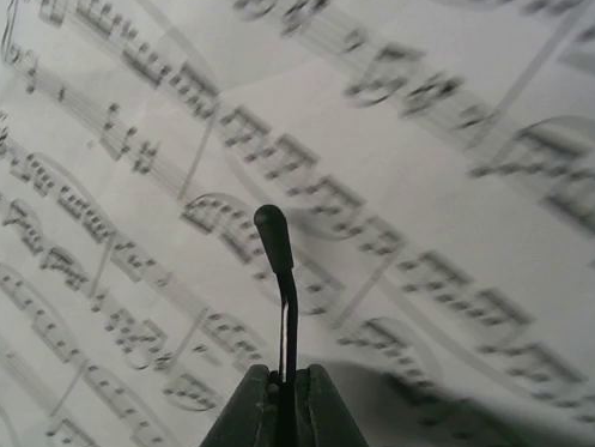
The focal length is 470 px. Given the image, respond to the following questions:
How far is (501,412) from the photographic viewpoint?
96 mm

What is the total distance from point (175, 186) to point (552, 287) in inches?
3.41

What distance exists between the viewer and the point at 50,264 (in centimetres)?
15.8

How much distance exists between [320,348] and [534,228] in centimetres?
5.1

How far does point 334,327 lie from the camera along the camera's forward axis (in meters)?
0.10

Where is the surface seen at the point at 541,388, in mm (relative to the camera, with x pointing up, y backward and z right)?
(-32, -92, 47)

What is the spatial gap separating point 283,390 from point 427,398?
0.03 meters

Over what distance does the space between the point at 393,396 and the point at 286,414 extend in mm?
29

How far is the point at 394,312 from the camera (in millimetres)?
95

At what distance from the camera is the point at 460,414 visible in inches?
3.75

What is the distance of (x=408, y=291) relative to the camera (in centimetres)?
9.3

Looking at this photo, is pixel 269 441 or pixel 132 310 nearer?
pixel 269 441

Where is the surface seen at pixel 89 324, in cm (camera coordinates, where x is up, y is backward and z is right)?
(-3.4, -15.5, -7.0)

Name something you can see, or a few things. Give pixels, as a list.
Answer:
- thin black wire (280, 260)

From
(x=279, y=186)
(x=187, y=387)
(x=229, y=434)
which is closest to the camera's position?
(x=229, y=434)

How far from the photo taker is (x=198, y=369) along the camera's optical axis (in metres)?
0.13

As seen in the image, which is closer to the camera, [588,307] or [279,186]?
[588,307]

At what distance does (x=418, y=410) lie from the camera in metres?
0.10
